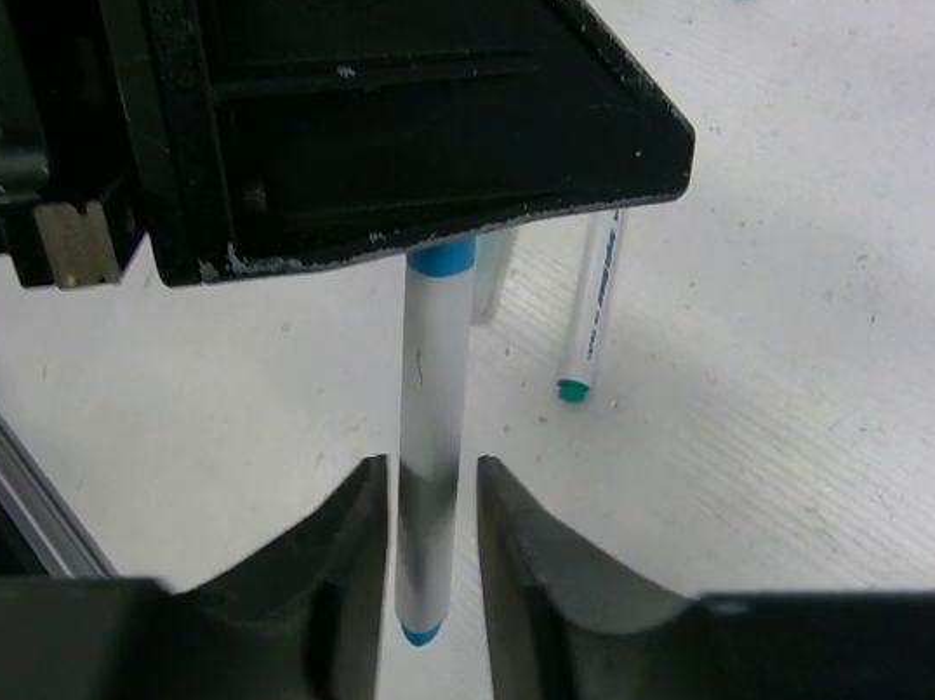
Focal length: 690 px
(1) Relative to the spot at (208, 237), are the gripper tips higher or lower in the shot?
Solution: Lower
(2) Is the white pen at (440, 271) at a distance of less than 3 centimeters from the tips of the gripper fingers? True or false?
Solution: False
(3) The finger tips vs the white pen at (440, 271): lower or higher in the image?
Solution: Lower
